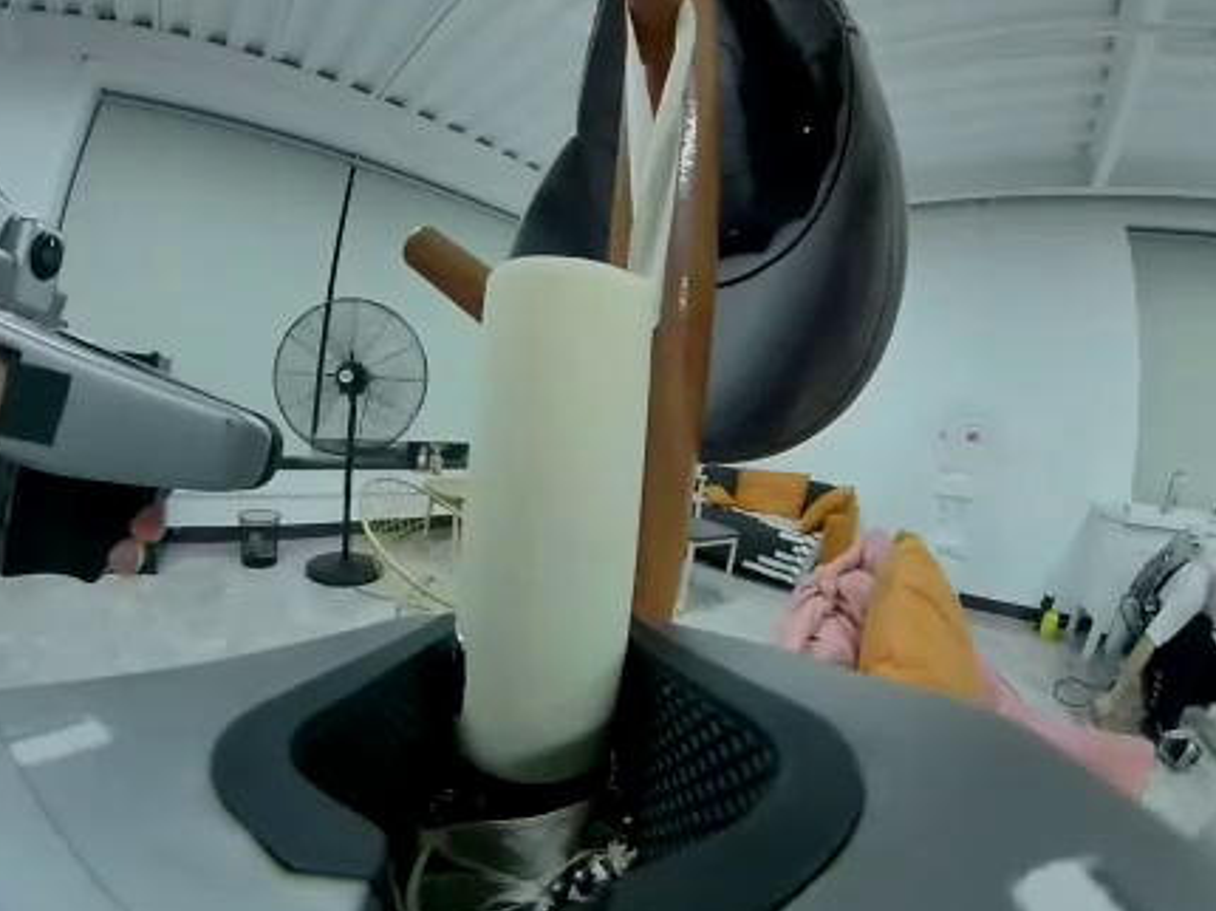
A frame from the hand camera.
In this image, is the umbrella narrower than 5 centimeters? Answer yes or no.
Yes
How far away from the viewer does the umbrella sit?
Maybe 8.1 centimeters.
